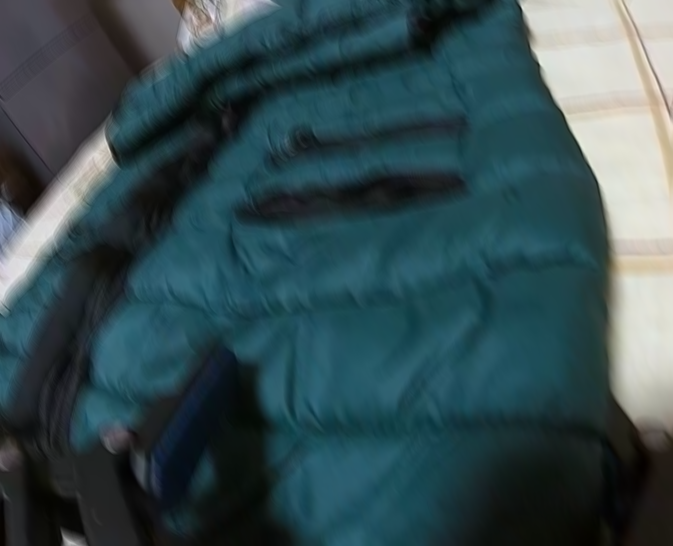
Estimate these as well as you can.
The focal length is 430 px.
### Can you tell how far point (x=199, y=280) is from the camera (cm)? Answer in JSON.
{"result_cm": 17.5}

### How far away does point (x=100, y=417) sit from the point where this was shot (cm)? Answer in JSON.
{"result_cm": 15.5}

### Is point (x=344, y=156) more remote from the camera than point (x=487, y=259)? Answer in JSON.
{"result": true}

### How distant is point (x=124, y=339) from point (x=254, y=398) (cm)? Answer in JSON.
{"result_cm": 8.9}

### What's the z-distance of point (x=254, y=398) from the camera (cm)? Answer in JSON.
{"result_cm": 12.1}

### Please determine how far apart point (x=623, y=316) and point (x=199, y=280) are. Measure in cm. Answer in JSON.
{"result_cm": 16.2}

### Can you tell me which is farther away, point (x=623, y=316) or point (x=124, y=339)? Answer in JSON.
{"result": "point (x=124, y=339)"}

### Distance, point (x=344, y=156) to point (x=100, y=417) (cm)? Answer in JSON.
{"result_cm": 16.8}

